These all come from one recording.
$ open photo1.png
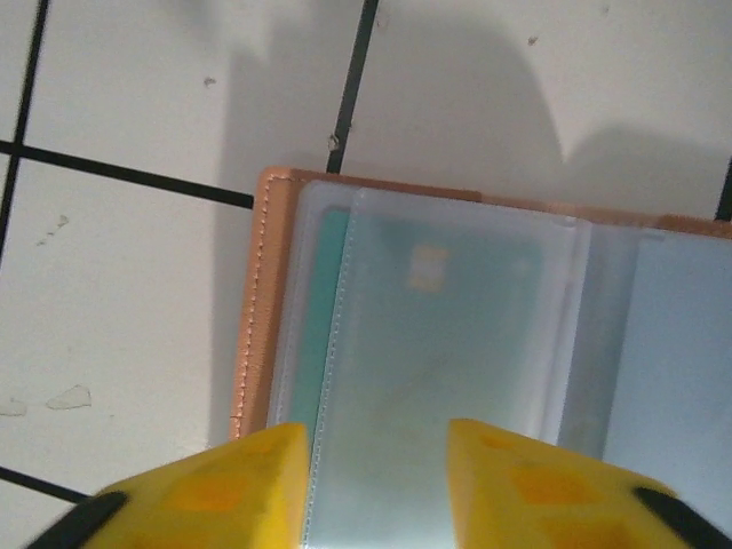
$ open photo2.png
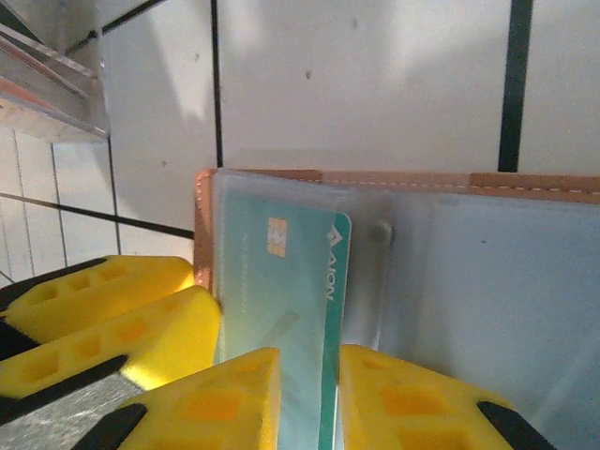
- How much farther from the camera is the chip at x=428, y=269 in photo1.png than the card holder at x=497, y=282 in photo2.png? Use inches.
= 1.5
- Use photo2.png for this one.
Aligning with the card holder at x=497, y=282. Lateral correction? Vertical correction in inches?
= 1.5 right and 1.1 up
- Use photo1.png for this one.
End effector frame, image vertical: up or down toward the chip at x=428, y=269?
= up
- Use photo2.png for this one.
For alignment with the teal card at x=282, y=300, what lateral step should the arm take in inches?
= 0.3 left
